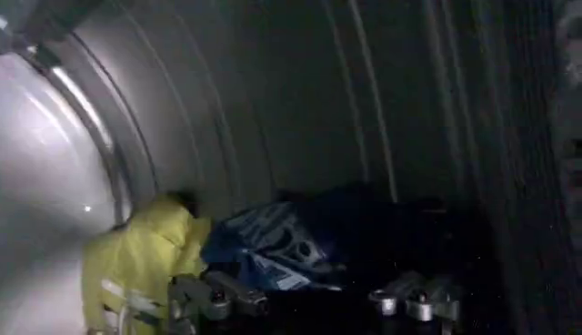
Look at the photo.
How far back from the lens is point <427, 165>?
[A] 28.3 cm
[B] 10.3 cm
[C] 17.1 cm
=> C
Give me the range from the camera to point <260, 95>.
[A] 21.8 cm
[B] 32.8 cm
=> A
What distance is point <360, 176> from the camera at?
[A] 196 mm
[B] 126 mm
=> A
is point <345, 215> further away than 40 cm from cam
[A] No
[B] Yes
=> A
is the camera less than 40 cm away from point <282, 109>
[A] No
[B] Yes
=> B
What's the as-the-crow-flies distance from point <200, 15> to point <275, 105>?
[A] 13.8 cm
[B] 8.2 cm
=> B
